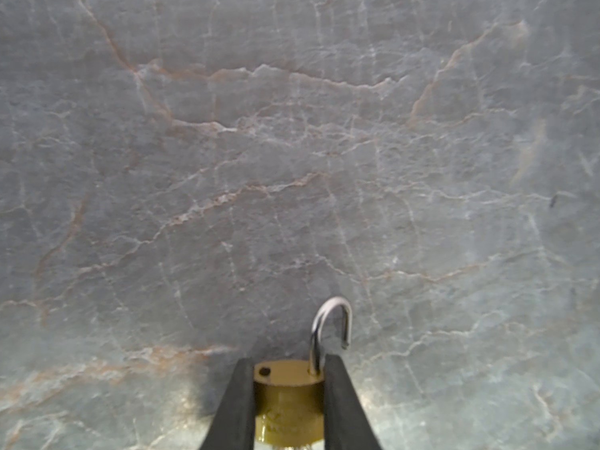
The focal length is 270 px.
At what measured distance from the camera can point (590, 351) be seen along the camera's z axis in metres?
0.121

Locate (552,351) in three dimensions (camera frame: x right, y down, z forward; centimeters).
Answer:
(10.4, 4.9, 11.9)

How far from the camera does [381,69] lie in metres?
0.109

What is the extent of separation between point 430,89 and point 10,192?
165 mm

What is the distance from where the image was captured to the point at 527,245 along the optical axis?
11.7cm

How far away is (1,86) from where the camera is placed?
91mm

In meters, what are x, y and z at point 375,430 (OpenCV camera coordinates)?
(0.030, 0.076, 0.110)

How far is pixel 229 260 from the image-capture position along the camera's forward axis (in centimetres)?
10.2

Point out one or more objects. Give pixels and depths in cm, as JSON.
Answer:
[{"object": "steel shackle", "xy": [332, 325], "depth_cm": 10.7}, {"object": "brass padlock", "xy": [288, 400], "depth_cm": 7.7}]

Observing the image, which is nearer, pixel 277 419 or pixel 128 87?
pixel 277 419

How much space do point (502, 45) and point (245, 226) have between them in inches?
4.95

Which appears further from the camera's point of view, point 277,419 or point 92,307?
point 92,307

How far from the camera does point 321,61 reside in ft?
0.347

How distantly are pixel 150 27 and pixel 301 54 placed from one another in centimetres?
5.8

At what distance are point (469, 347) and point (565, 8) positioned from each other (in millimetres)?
137

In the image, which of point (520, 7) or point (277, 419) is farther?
point (520, 7)

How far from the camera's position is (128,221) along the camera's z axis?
0.097 m

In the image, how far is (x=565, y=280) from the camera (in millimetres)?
119
